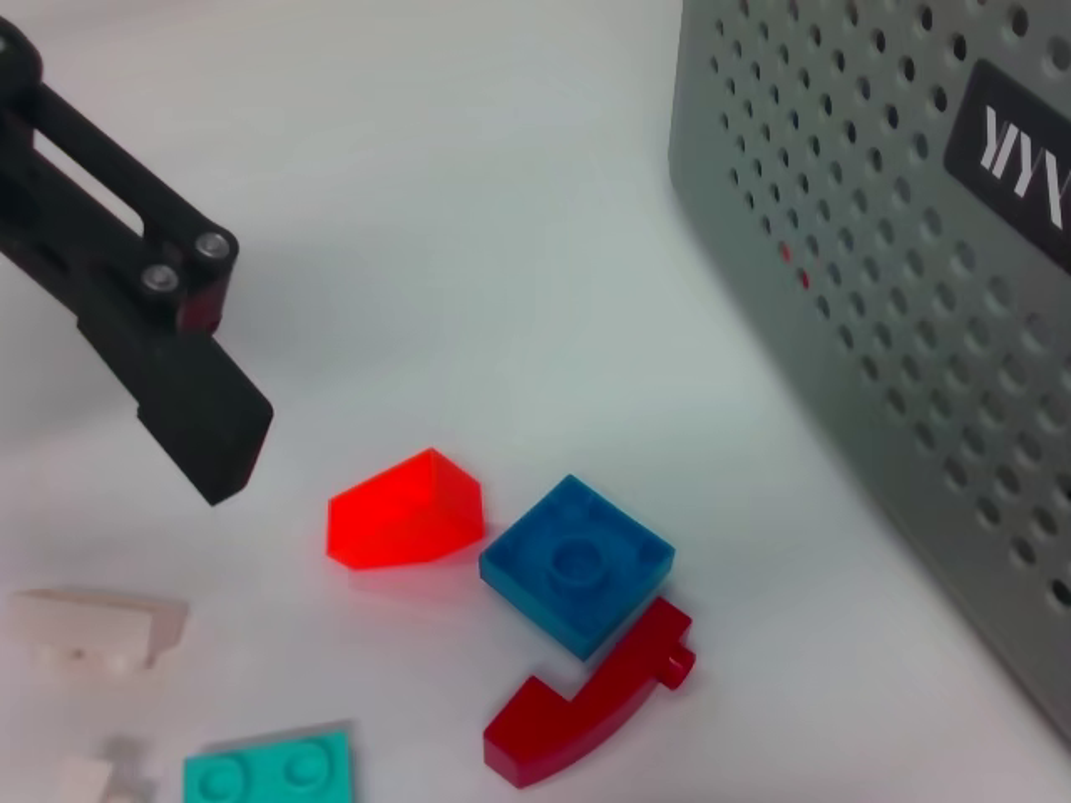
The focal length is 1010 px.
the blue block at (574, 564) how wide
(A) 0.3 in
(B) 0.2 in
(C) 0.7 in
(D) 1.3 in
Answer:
(D)
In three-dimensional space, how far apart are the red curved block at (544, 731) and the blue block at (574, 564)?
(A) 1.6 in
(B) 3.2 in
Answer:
(A)
